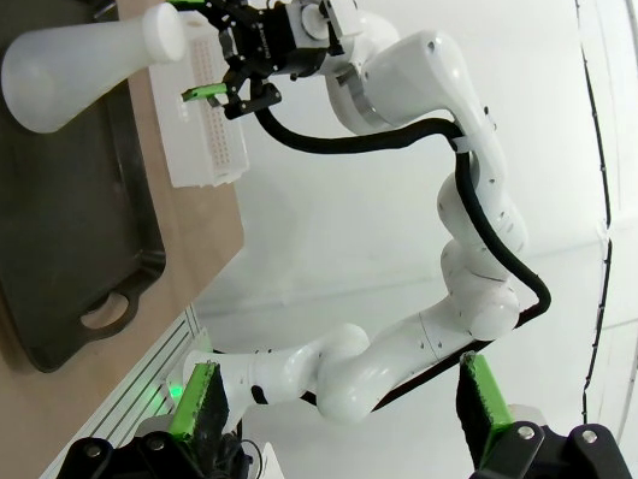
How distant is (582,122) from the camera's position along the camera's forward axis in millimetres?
1295

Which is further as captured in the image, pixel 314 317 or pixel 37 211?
pixel 314 317

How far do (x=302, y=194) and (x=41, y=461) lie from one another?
134.0 centimetres

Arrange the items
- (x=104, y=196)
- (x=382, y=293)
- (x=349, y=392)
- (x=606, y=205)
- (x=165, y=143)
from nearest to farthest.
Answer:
1. (x=104, y=196)
2. (x=165, y=143)
3. (x=349, y=392)
4. (x=606, y=205)
5. (x=382, y=293)

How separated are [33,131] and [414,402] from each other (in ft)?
5.42

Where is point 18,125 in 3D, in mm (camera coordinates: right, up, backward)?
(-287, 108, -338)

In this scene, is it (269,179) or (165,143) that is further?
(269,179)

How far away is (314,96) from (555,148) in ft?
2.81

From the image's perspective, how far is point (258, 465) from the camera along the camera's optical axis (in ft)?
3.52

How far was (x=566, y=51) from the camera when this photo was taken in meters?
1.23

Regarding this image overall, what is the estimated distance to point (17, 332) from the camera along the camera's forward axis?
0.29 meters

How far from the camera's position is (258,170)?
1567mm

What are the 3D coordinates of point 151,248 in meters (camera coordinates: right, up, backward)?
(-0.223, -0.012, -0.551)

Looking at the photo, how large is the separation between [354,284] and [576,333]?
0.95 metres

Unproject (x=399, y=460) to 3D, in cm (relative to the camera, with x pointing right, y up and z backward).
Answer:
(36.2, -101.0, -179.7)

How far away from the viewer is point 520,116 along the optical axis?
1.33m

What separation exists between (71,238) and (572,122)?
1.50m

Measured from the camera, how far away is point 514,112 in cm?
133.4

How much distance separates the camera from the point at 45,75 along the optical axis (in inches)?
12.00

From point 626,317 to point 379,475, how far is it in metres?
1.33

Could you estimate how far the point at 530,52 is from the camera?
1.25 m

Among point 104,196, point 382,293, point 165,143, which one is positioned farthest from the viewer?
point 382,293

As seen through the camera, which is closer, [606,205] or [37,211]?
[37,211]
